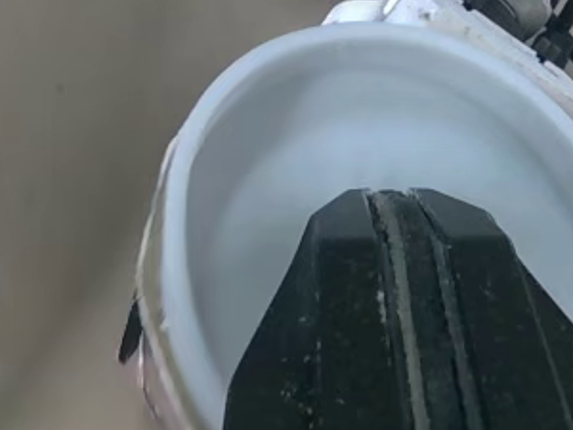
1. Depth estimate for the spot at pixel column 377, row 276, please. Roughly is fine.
approximately 7 centimetres
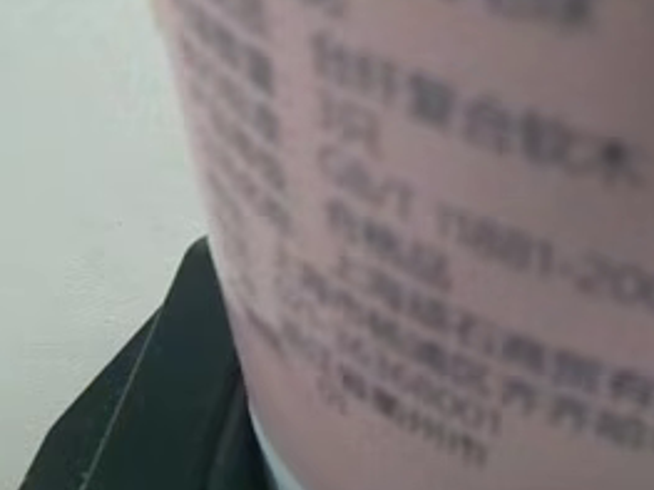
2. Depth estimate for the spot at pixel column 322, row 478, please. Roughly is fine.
approximately 6 centimetres
